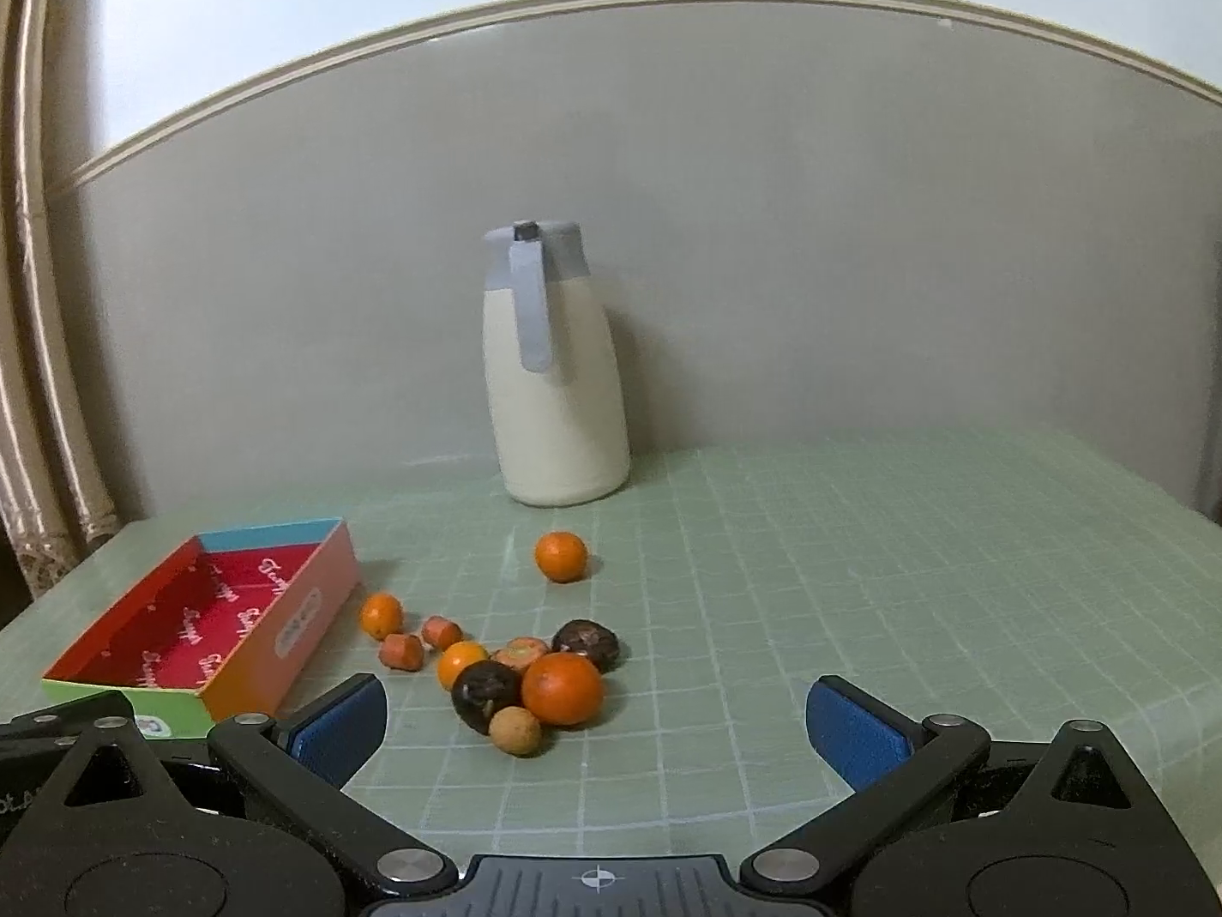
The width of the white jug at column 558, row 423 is 12.2 centimetres.
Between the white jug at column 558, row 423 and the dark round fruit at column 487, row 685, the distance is 30.6 centimetres.
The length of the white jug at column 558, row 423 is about 26.3 centimetres.
